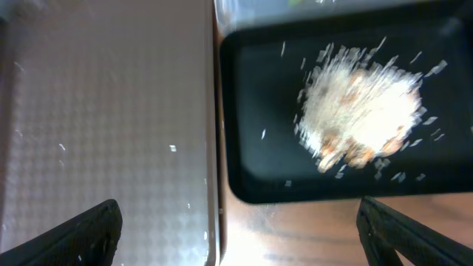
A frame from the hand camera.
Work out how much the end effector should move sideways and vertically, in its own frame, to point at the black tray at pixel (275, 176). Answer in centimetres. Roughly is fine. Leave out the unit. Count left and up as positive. [-4, -8]
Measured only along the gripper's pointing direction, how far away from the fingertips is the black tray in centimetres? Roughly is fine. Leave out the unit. 15
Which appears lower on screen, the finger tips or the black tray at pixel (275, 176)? the finger tips
